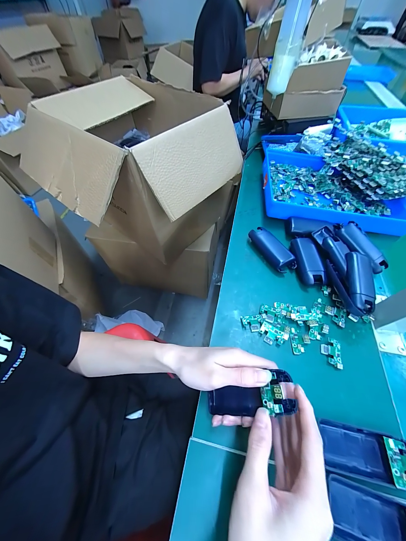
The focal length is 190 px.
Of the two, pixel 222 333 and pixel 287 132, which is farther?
pixel 287 132

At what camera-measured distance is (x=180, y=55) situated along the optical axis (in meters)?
1.463

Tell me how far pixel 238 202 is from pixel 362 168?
28.4 centimetres

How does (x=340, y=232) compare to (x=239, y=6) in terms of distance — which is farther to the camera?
(x=239, y=6)

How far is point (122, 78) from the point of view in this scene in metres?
0.713

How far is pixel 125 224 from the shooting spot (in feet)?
2.499

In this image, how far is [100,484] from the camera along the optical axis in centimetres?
28.9

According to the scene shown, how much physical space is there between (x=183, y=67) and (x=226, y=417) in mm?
2248

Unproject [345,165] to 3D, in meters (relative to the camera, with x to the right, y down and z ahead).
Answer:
(0.347, -0.257, 0.466)

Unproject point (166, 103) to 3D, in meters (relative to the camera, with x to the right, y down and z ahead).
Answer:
(-0.129, -0.593, 0.680)

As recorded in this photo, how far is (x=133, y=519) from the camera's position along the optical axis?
11.03 inches

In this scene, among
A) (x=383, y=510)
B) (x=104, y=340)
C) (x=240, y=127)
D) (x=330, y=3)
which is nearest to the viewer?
(x=383, y=510)

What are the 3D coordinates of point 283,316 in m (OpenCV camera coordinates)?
(0.132, 0.075, 0.314)

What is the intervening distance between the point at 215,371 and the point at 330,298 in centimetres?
24.6

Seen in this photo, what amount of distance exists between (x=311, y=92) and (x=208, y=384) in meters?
0.864

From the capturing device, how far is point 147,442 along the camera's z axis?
0.318 meters

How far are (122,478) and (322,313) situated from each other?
1.330 ft

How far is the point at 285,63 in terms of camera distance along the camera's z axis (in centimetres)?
49.2

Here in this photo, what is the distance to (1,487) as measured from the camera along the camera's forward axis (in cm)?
21.2

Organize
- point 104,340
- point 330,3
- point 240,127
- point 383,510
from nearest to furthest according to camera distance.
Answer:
1. point 383,510
2. point 104,340
3. point 330,3
4. point 240,127

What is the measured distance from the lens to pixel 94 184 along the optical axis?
444mm

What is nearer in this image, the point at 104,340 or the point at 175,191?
the point at 104,340

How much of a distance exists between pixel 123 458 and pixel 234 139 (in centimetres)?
78.8
